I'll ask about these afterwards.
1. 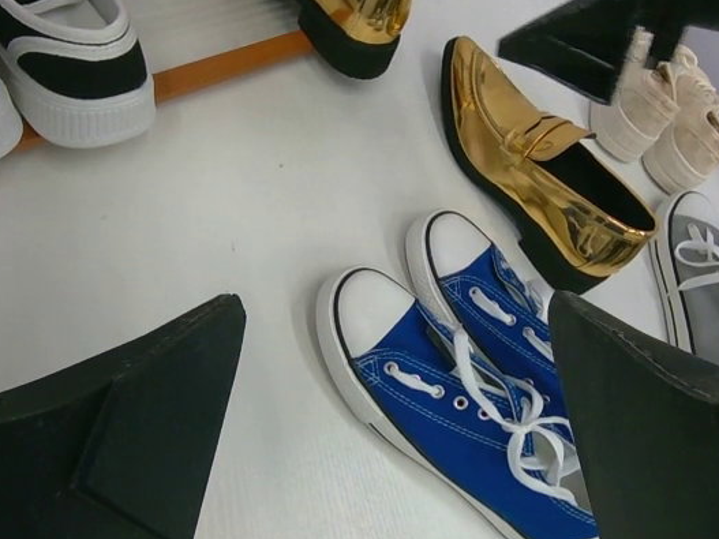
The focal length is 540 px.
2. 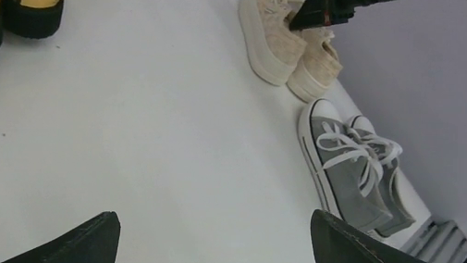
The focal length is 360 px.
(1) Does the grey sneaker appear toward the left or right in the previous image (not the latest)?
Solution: Right
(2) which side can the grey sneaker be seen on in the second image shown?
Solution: Right
